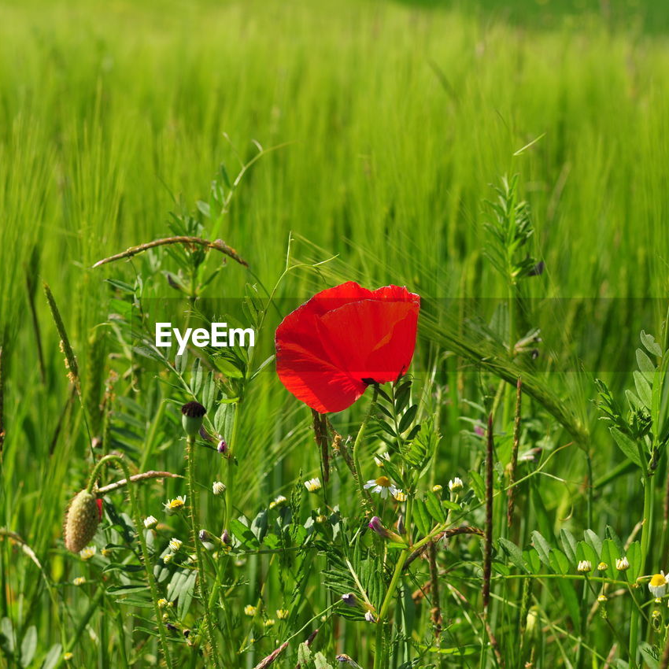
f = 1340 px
The width of the hairy seed pod at (x=81, y=521) is 11 millimetres.
Looking through the camera, the red poppy flower at (x=346, y=344) is about 466 millimetres away.
At full length, the hairy seed pod at (x=81, y=521) measures close to 23 millimetres.
The segment joining the hairy seed pod at (x=81, y=521) and the red poppy flower at (x=346, y=344) has a length of 117 millimetres.
